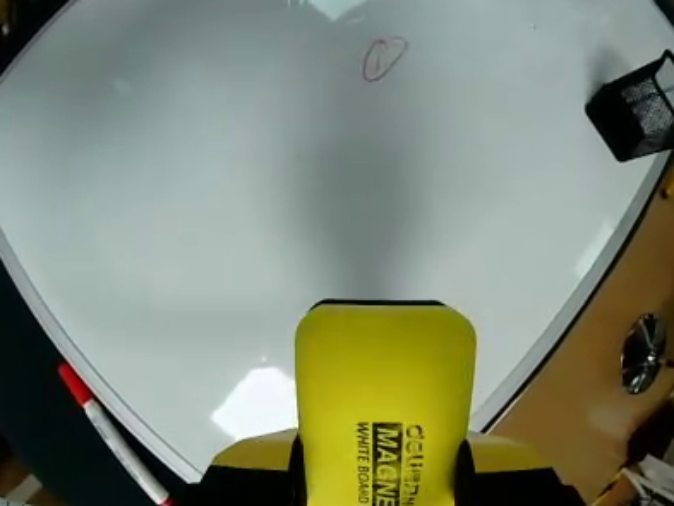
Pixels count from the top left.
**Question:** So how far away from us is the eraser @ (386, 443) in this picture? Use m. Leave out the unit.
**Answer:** 0.08

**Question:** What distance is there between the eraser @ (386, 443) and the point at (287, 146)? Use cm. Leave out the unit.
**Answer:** 22

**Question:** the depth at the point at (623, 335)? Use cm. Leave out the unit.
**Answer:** 114

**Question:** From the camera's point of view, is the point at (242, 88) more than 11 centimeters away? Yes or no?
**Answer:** Yes

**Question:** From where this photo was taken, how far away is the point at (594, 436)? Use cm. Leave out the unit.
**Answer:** 111

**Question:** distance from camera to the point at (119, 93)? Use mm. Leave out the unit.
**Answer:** 241

